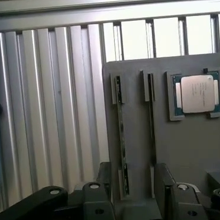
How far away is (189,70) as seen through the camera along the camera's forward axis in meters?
0.275

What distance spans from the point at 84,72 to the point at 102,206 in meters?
0.216

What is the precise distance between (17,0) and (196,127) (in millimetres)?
266

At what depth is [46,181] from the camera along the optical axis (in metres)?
0.295

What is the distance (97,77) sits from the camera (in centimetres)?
28.5

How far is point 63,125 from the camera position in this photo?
29.2cm

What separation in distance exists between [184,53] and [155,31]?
4.5 cm

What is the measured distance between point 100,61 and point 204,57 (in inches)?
4.95

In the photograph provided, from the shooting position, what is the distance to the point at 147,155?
0.929 feet

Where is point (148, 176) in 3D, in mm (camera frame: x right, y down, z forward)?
(47, 81, 285)

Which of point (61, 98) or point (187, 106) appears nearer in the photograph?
point (187, 106)

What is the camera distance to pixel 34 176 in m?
0.297

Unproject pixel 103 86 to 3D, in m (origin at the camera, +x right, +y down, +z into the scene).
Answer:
(-0.007, -0.029, 0.283)

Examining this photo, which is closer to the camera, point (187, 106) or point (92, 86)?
point (187, 106)

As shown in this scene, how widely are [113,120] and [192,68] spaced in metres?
0.114

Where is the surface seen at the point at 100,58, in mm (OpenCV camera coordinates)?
(-12, -63, 283)

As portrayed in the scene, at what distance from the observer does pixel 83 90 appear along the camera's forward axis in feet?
0.941

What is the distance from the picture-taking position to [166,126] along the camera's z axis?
28.0cm

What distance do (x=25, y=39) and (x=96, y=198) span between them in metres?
0.244

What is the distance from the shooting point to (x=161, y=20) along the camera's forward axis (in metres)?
0.279

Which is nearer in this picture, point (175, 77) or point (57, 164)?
point (175, 77)
